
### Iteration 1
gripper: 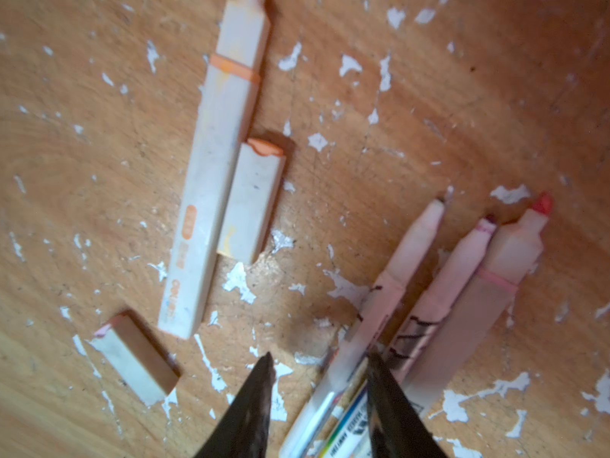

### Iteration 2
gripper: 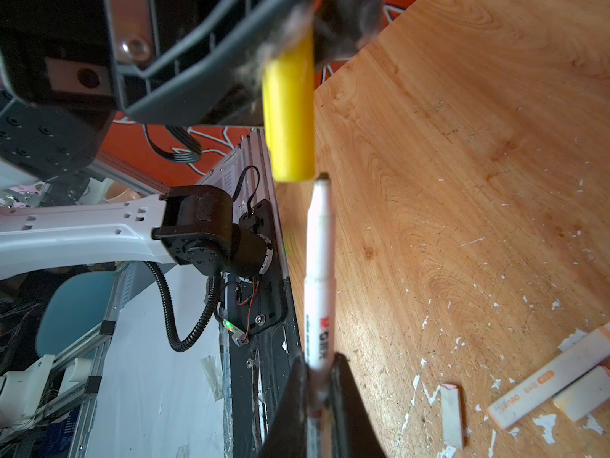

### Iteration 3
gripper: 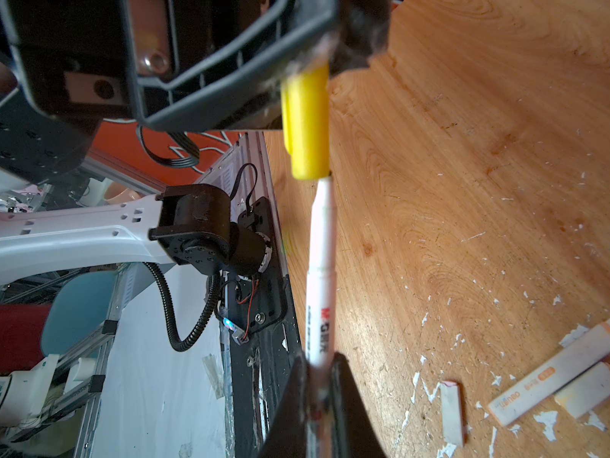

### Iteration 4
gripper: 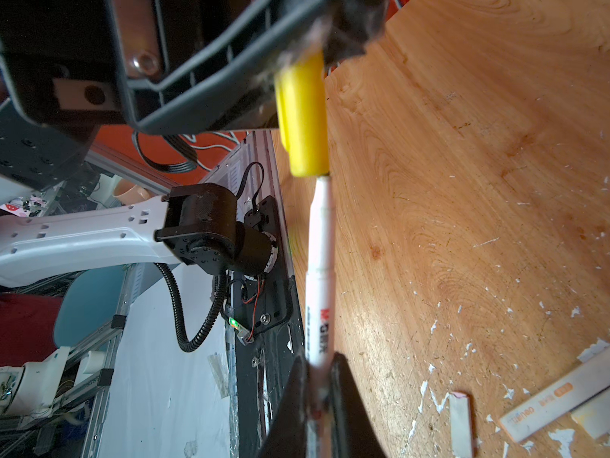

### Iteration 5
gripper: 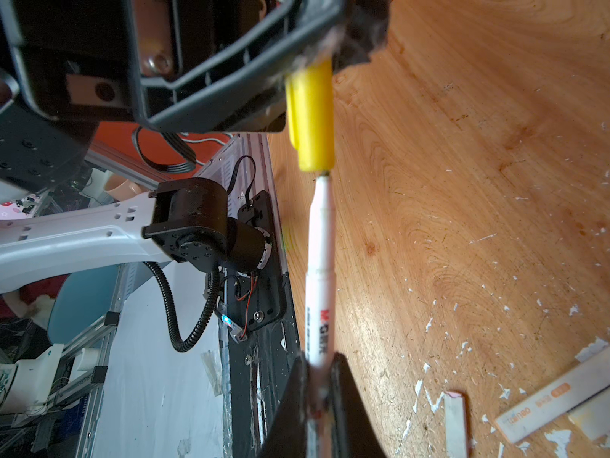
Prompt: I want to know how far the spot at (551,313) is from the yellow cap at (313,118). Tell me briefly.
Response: Around 21.9 cm, point to point.

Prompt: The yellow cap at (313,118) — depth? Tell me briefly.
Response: 6.9 cm, roughly.

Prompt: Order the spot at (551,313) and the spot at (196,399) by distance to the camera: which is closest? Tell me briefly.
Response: It's the spot at (551,313).

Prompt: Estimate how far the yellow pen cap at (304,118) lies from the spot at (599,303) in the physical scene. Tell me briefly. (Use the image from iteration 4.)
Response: They're about 23.8 cm apart.

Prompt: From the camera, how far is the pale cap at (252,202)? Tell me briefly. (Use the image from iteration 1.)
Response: The pale cap at (252,202) sits about 8.3 cm away.

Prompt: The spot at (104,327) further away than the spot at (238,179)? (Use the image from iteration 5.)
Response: yep

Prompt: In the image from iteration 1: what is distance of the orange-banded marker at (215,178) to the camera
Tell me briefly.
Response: Around 8.3 cm.

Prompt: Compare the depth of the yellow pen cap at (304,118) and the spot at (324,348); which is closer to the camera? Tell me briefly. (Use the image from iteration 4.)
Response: Looks like the yellow pen cap at (304,118).

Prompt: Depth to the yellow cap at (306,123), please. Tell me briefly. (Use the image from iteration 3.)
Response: 6.6 cm.

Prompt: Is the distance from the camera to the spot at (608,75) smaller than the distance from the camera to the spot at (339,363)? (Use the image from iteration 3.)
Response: nope

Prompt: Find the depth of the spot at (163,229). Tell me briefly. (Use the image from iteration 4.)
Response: Estimated at 28.0 cm.

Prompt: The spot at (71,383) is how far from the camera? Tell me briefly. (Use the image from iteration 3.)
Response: About 64.8 cm.

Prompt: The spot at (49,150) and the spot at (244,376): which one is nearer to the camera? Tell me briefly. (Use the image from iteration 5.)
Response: The spot at (49,150) is closer to the camera.

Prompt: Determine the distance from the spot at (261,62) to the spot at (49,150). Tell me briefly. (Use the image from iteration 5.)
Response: Around 17.2 cm, point to point.

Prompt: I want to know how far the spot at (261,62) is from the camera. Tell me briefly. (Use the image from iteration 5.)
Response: About 6.5 cm from the camera.

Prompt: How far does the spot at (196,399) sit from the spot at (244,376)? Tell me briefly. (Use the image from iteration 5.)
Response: Straight line: 9.9 cm.

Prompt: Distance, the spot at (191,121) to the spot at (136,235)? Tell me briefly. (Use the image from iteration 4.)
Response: 23.8 cm

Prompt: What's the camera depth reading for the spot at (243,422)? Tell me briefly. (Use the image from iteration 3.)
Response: 31.8 cm from the camera.

